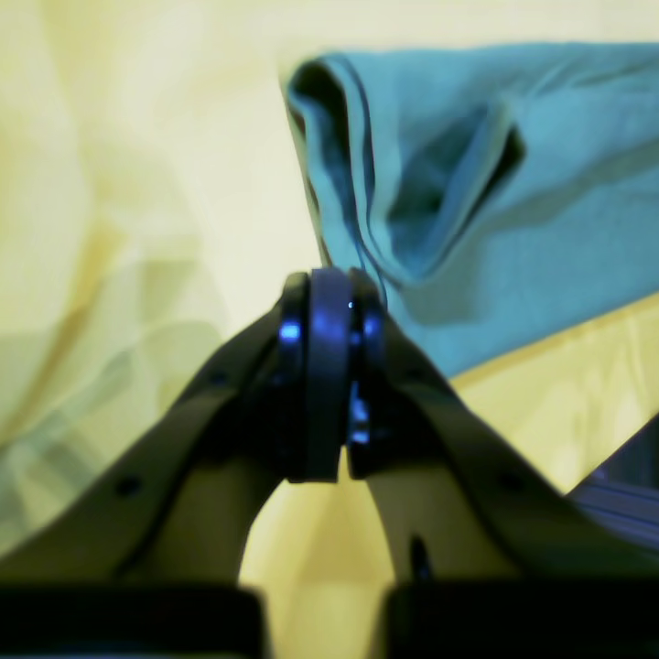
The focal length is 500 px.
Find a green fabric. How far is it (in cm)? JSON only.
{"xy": [541, 175], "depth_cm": 23.9}
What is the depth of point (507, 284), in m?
0.245
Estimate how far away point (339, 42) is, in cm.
19.2
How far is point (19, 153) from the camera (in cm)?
12.4
